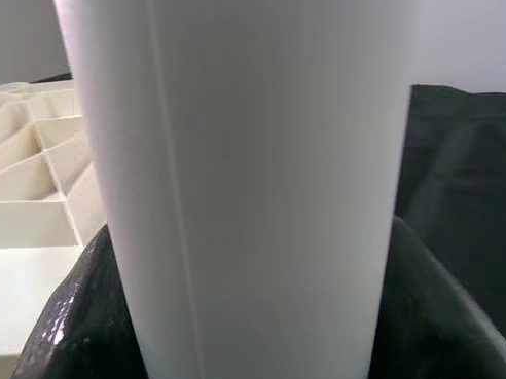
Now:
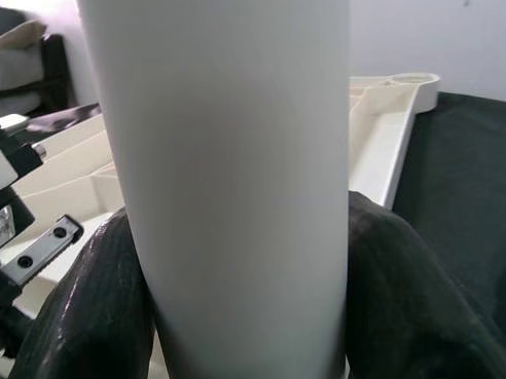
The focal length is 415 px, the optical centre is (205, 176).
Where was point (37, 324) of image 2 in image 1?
on the gripper
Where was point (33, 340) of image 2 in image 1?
on the gripper
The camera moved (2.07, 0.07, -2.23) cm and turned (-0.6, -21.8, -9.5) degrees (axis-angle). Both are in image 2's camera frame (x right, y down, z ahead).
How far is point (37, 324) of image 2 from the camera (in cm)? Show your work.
Match in image 1: it moves with the camera, so can't triangulate
Depth ~ 5.9 cm
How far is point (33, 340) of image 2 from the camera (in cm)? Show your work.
Match in image 1: it moves with the camera, so can't triangulate
Depth ~ 5.7 cm
